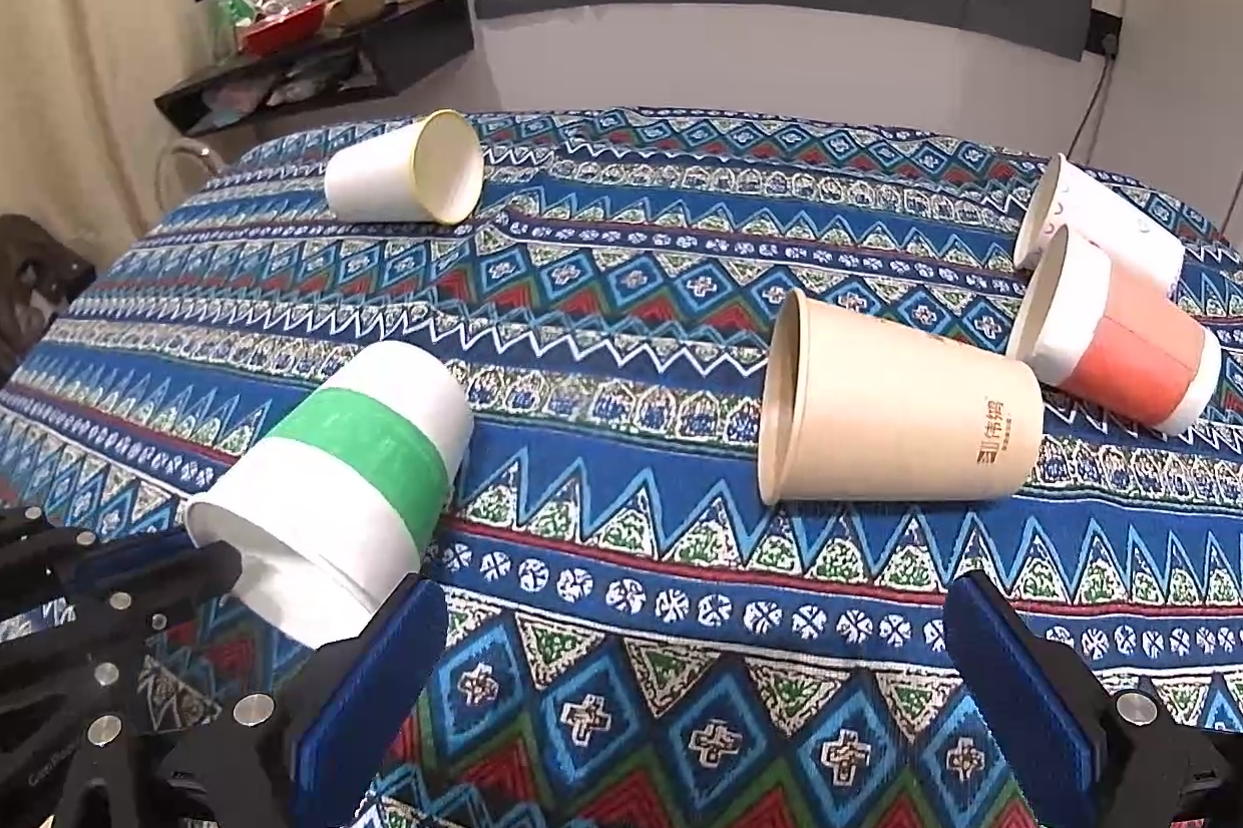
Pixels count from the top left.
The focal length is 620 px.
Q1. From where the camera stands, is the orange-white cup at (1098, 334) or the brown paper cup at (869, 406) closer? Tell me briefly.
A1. The brown paper cup sits closer.

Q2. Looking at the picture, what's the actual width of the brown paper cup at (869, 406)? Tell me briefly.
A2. I'd say 5.4 cm.

